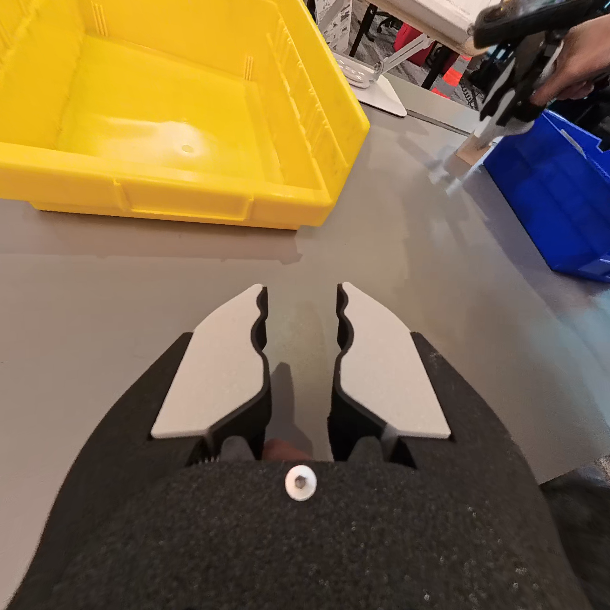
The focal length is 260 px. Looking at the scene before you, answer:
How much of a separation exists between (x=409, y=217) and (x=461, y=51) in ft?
1.002

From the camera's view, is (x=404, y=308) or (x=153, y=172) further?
(x=404, y=308)

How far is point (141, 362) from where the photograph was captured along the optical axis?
0.484ft

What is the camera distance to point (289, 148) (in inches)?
9.95

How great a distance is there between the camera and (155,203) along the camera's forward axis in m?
0.162

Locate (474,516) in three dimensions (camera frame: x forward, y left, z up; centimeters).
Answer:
(4.5, -3.0, -3.7)

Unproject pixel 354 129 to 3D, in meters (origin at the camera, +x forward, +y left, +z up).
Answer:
(0.168, -0.033, 0.115)

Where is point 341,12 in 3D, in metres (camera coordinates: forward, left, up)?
(1.716, -0.242, 1.961)

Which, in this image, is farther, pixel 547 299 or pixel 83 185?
pixel 547 299

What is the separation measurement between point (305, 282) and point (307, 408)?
3.89 inches

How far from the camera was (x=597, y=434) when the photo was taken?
0.820 feet

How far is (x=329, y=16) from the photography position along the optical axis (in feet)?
1.262

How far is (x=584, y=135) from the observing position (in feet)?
1.569

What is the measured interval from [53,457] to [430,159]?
548mm

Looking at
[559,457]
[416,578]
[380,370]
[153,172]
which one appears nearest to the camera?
[416,578]

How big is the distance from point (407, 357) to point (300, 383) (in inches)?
4.13

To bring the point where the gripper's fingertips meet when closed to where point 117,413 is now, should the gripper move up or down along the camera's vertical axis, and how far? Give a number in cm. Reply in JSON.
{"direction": "down", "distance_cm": 3.7}

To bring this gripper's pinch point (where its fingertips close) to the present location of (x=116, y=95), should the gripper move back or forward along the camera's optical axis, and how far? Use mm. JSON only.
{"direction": "forward", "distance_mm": 100}

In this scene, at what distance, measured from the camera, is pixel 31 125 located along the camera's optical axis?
16.9 cm

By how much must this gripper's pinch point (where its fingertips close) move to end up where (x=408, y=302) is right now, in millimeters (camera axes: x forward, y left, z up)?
(104, -101, -7)

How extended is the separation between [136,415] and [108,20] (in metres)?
0.419

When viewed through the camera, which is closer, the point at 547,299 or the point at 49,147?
the point at 49,147

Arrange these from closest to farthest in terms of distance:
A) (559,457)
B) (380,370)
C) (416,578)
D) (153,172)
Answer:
(416,578)
(380,370)
(153,172)
(559,457)

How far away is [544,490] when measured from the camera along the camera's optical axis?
0.203m

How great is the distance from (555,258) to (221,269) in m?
0.470

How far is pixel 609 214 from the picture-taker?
1.063 feet

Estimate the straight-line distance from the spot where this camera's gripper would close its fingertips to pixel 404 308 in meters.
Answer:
0.138
